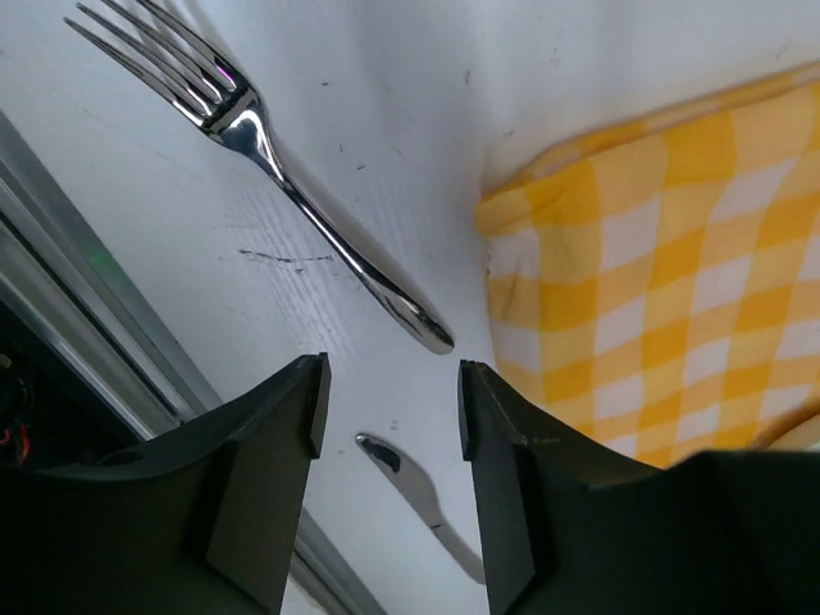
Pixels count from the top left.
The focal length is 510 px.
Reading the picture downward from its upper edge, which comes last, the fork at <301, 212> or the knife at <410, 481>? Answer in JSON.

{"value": "the knife"}

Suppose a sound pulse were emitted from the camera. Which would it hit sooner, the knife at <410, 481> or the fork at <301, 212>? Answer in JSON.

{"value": "the fork"}

